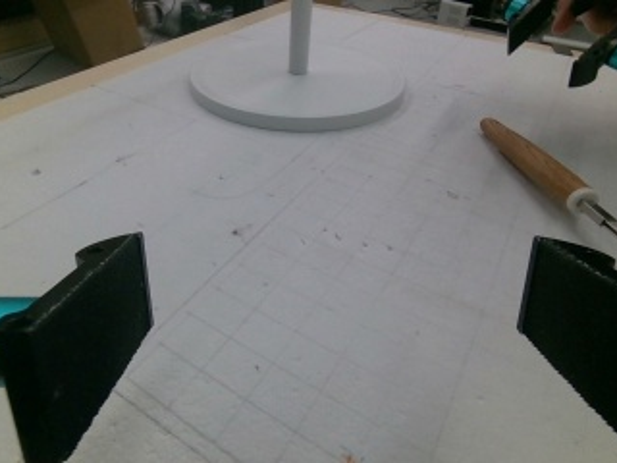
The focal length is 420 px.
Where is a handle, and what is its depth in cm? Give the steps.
Pixel: (540, 168)
Opposite edges: (527, 177), (546, 152)
Span in pixels = √((546 - 527)² + (177 - 152)²) = 31 px
Physical span ≈ 2.1 cm
Depth = focal length · physical span / span in pixels = 420 · 2.1 / 31 = 28.5 cm
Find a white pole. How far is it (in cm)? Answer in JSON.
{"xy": [297, 54], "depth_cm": 39.3}
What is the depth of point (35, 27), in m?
2.07
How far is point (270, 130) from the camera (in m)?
0.34
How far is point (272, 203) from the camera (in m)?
0.27
